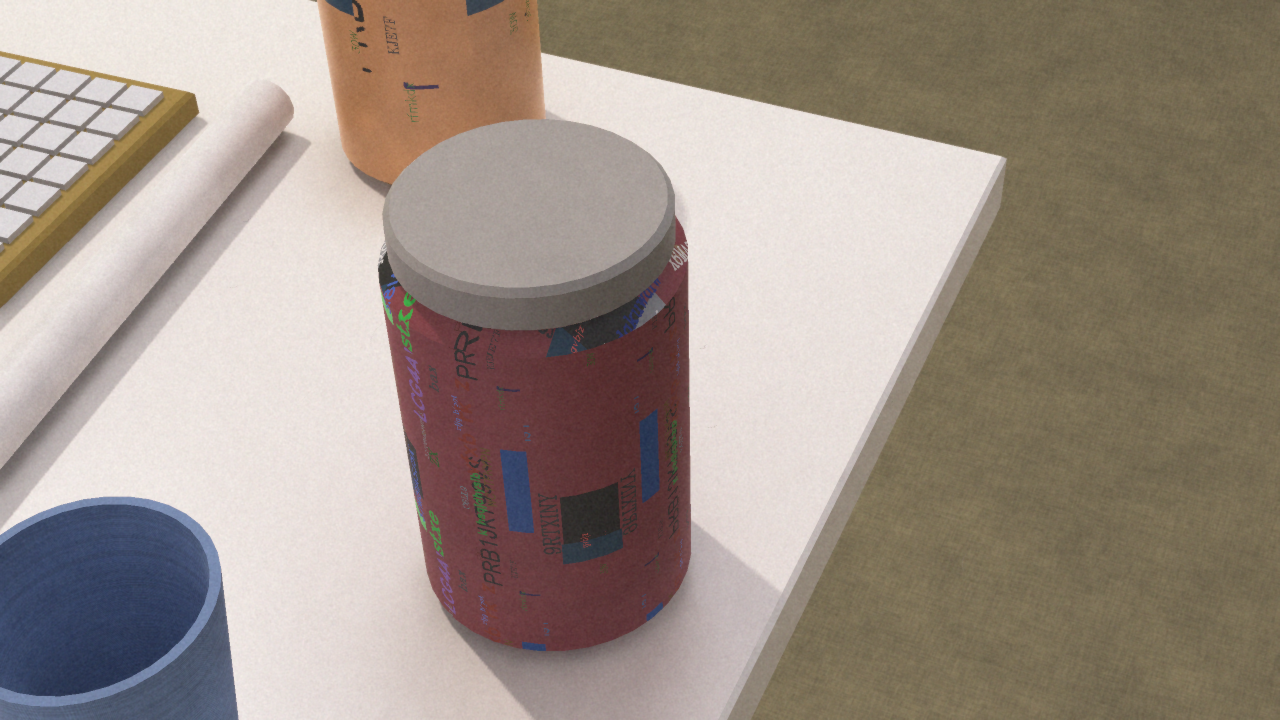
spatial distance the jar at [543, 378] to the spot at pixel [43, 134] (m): 0.375
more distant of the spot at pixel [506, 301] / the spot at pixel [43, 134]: spot at pixel [43, 134]
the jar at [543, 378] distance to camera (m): 0.467
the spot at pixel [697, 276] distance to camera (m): 0.690
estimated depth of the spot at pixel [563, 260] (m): 0.461
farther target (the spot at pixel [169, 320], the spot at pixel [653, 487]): spot at pixel [169, 320]
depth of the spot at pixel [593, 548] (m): 0.517
